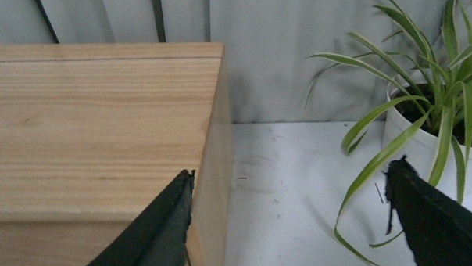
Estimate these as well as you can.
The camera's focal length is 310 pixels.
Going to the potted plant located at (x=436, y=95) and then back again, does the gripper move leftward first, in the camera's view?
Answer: no
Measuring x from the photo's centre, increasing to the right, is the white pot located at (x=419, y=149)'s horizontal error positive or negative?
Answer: positive
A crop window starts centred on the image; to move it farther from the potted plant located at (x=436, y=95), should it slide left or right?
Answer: left
